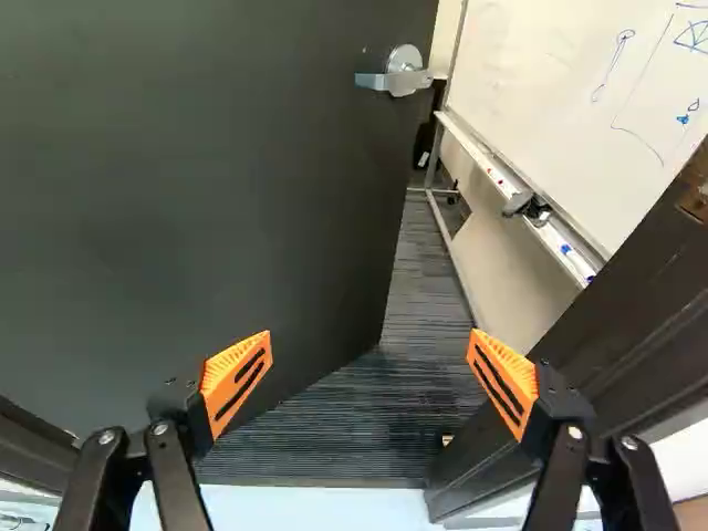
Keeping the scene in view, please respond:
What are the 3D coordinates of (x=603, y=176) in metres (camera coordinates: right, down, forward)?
(0.576, -0.242, 0.620)

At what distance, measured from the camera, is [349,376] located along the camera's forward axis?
3.663 feet

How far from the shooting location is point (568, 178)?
2.388 ft

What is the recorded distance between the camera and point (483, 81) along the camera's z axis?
1.249m

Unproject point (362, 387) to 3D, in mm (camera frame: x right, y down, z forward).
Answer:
(-3, 454, 1087)

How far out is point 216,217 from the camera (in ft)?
1.604

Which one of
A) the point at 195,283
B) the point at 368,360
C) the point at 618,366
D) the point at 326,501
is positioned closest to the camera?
the point at 618,366

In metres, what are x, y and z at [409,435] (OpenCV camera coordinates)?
(0.173, 0.583, 0.970)

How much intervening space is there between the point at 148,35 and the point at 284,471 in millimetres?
1100

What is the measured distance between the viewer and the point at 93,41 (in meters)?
0.289

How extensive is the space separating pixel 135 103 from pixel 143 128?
0.031 metres

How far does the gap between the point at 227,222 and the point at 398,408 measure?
91.0cm

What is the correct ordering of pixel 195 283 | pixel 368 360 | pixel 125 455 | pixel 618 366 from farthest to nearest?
pixel 368 360, pixel 195 283, pixel 618 366, pixel 125 455

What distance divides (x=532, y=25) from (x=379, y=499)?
5.525 feet

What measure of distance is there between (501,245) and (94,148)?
1380 millimetres

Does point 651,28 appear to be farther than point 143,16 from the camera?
Yes

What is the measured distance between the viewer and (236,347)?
0.497 ft

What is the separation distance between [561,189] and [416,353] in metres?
0.827

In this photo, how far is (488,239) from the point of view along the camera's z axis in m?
1.396

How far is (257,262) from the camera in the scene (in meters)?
0.595

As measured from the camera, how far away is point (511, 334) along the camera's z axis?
3.659 ft

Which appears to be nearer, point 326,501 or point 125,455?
point 125,455

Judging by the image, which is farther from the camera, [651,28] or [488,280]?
[488,280]
